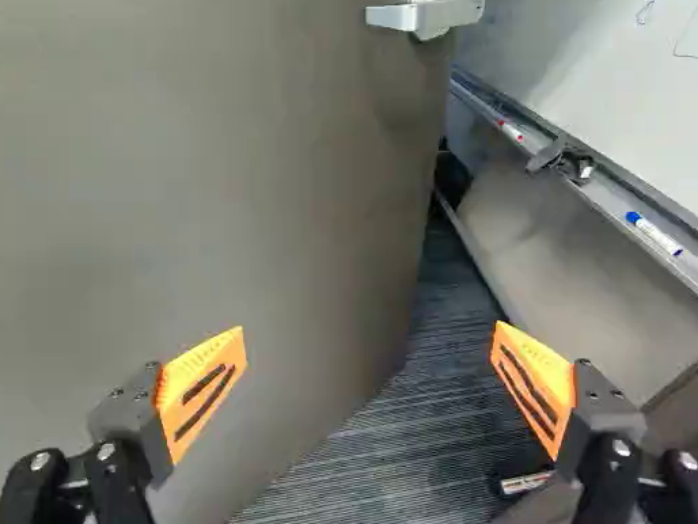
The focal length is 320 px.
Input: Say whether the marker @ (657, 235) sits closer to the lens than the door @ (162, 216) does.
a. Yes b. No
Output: b
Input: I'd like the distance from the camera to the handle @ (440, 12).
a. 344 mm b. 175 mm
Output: a
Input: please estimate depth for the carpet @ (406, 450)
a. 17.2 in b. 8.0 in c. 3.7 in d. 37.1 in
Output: d
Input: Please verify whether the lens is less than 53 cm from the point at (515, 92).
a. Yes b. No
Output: b
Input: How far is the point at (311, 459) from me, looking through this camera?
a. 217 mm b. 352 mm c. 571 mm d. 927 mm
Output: d
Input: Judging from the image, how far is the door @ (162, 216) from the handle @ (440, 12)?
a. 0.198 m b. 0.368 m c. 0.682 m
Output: b
